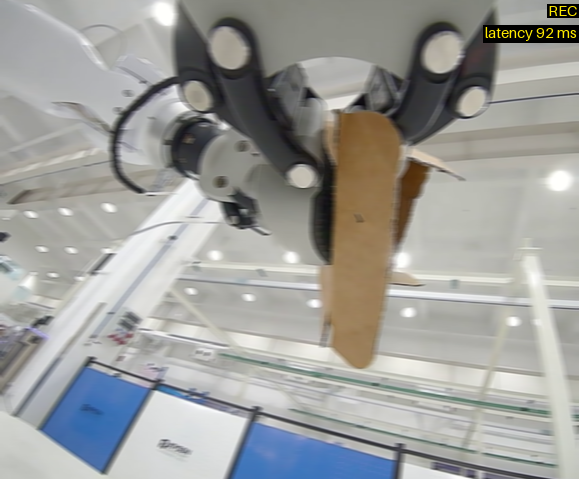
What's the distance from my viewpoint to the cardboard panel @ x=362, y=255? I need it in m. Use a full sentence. The distance from the camera to the cardboard panel @ x=362, y=255 is 0.09 m.
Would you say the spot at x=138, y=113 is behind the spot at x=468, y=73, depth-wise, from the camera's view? yes
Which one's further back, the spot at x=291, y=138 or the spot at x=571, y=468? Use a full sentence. Of the spot at x=291, y=138 and the spot at x=571, y=468, the one with the larger depth is the spot at x=571, y=468.
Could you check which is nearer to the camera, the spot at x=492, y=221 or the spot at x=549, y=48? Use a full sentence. Between the spot at x=492, y=221 and the spot at x=549, y=48, the lens is nearest to the spot at x=549, y=48.
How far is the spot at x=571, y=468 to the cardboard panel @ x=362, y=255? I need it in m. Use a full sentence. distance from the spot at x=571, y=468 to the cardboard panel @ x=362, y=255 is roughly 3.02 m
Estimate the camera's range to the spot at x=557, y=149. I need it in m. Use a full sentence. The scene depth at the spot at x=557, y=149 is 2.74 m.
